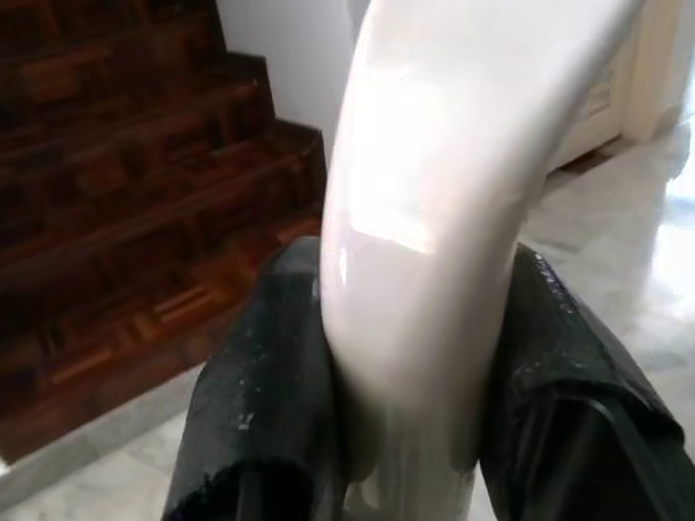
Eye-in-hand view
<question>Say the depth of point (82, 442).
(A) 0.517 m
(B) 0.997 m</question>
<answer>B</answer>
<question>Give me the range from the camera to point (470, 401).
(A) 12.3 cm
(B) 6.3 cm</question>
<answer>B</answer>
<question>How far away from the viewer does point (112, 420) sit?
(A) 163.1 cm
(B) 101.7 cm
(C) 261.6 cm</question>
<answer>B</answer>
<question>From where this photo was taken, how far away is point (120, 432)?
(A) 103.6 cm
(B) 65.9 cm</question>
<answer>A</answer>
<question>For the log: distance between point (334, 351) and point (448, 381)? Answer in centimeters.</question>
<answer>1.4 cm</answer>
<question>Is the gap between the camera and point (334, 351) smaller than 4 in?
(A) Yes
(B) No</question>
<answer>A</answer>
